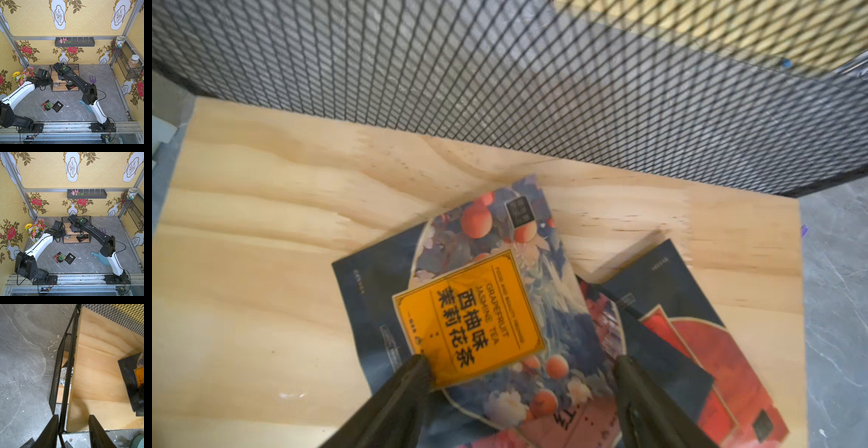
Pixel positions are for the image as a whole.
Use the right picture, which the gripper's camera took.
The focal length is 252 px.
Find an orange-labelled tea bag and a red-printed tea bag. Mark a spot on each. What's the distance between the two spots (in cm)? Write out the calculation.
Orange-labelled tea bag: pixel (469, 310), depth ≈ 9.9 cm
Red-printed tea bag: pixel (693, 349), depth ≈ 10.6 cm
Difference across the image ≈ 9.5 cm
Depth difference = 10.6 − 9.9 = 0.7 cm
Total distance = √(difference across the image² + depth difference²) = √(9.5² + 0.7²) = 9.5 cm
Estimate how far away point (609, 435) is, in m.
0.09
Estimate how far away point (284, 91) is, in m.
0.11
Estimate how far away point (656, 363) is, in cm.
10.0
